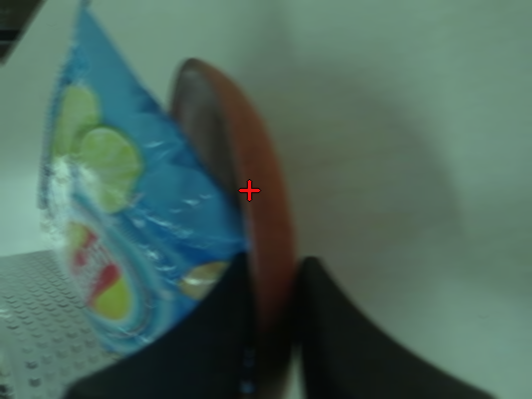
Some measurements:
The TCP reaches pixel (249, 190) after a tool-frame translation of 0.005 meters left, 0.037 meters up and 0.009 meters back.
